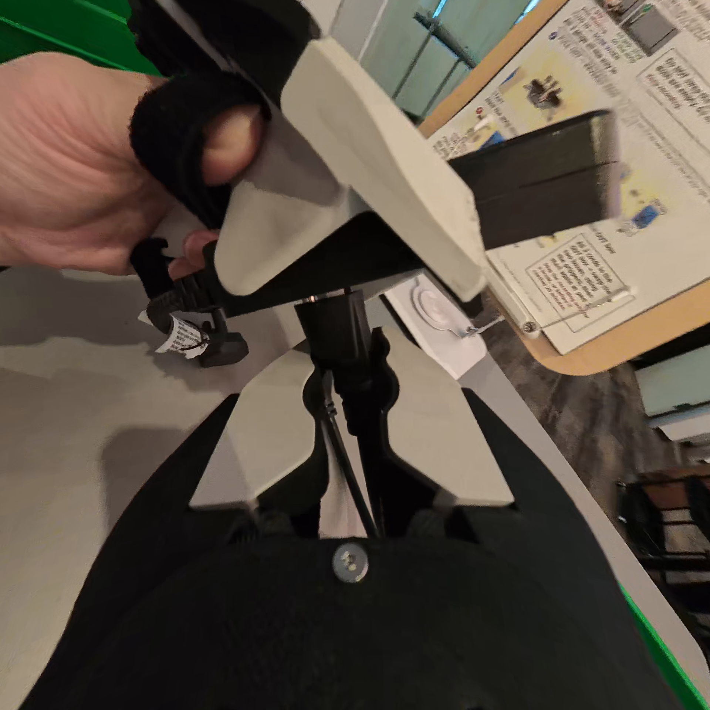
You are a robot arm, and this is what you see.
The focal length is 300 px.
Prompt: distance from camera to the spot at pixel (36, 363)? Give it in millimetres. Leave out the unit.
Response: 198

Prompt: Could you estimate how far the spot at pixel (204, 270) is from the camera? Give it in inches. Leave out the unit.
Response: 4.2

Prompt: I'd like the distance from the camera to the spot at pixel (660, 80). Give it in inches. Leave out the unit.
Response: 10.3

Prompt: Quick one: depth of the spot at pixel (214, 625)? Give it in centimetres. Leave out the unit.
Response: 4.3

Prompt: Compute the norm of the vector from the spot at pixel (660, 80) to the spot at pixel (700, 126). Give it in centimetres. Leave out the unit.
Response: 5.4

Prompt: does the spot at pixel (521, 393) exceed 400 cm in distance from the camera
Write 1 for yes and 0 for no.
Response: 0

